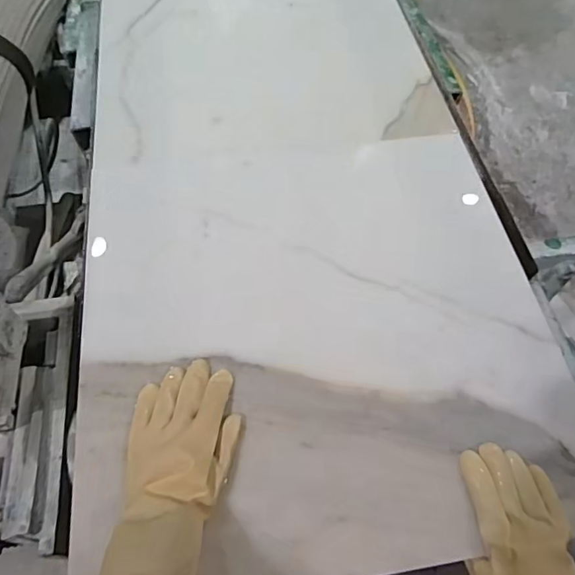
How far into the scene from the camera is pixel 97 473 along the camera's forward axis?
558 millimetres

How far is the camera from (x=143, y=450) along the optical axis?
0.551m

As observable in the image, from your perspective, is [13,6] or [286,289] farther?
[13,6]

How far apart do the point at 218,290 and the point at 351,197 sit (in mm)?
260

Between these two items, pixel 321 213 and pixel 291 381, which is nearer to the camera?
pixel 291 381

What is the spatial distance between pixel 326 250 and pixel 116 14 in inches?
26.25

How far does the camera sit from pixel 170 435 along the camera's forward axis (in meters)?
0.558

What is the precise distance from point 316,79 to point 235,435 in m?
0.674

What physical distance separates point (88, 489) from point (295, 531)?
228 millimetres

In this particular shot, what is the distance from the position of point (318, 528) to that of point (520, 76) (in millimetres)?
2129

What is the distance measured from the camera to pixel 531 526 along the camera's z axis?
1.683 ft

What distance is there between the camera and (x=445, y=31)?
2.204 metres

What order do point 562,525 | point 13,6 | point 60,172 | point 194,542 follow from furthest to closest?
point 60,172
point 13,6
point 562,525
point 194,542

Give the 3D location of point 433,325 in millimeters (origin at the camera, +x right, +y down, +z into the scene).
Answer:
(186, 49, 629)

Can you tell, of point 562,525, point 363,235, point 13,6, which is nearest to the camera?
point 562,525

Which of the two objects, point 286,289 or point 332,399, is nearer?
point 332,399

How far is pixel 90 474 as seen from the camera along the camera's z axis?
0.557m

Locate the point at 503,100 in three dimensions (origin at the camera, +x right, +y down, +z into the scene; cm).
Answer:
(88.1, -75.6, 200.2)

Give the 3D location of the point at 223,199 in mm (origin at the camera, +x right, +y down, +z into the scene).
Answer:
(-96, -132, 754)

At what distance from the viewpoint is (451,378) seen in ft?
2.035

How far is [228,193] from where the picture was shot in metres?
0.762

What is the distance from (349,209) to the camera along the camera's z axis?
30.30 inches

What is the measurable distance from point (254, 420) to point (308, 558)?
0.155m
